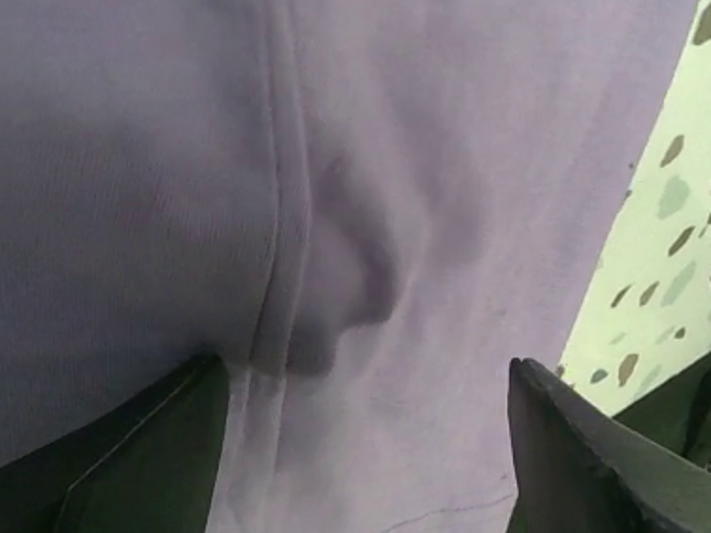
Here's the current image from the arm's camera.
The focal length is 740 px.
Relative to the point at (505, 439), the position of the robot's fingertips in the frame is higher.
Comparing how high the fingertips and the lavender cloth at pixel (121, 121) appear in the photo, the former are lower.
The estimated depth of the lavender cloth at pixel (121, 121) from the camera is 108 millimeters.
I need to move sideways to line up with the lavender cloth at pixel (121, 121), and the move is 34 millimeters left.
